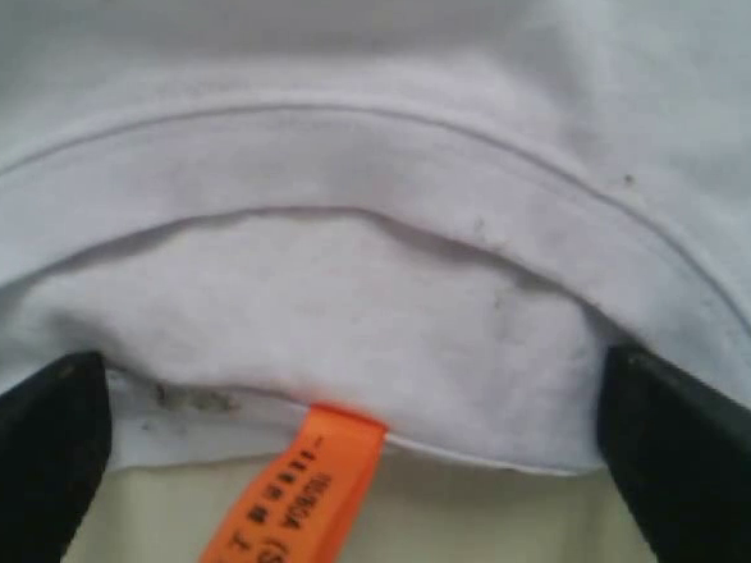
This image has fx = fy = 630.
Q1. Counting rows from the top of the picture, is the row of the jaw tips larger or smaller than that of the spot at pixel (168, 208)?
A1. The row number is larger for the jaw tips.

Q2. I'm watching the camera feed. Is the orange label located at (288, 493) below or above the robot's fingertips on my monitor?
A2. In the shot, the orange label located at (288, 493) is below the robot's fingertips.

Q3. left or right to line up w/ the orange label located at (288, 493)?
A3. In this image, the orange label located at (288, 493) sits on the gripper's left.

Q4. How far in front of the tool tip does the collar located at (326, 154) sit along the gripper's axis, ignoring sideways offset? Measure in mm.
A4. Along the tool axis, the collar located at (326, 154) sits beyond the tool tip by 6 millimeters.

